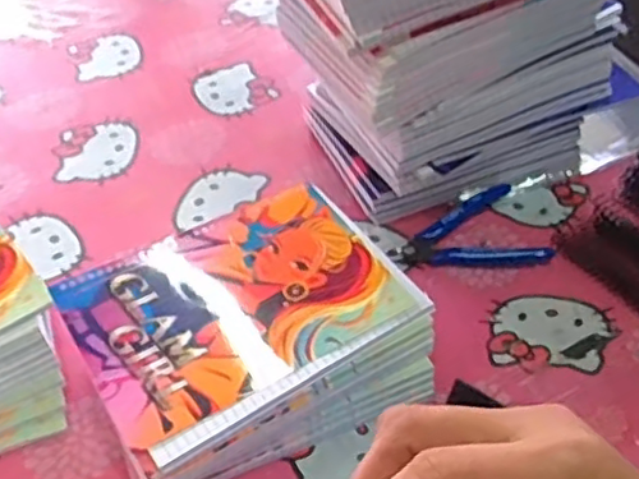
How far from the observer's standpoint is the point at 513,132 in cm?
62.9

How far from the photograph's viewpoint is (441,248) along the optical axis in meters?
0.614

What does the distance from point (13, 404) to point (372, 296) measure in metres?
0.246

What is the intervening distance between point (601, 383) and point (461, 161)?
20.3 centimetres

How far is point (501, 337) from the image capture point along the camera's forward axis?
55.2 cm

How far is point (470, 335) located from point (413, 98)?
0.172m

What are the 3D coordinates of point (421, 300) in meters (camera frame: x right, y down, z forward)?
(0.068, 0.041, 0.517)

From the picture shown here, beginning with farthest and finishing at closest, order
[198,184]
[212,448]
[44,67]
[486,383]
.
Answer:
[44,67] > [198,184] > [486,383] > [212,448]

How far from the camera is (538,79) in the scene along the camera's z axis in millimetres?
615

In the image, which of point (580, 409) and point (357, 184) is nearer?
point (580, 409)

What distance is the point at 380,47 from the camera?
53.0 centimetres

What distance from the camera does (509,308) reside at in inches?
22.52

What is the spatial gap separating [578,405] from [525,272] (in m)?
0.121

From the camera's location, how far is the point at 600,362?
1.738ft

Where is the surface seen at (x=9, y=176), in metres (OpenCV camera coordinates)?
(-0.264, -0.052, 0.716)

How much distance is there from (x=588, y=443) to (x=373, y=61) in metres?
0.378

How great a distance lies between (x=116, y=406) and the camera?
48.3 cm

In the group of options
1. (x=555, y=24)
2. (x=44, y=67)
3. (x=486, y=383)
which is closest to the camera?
(x=486, y=383)

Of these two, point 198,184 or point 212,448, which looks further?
point 198,184

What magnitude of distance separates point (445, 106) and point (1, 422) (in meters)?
0.373

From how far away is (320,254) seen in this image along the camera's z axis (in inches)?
21.71

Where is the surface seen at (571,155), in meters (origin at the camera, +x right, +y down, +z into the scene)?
(0.220, -0.074, 0.674)
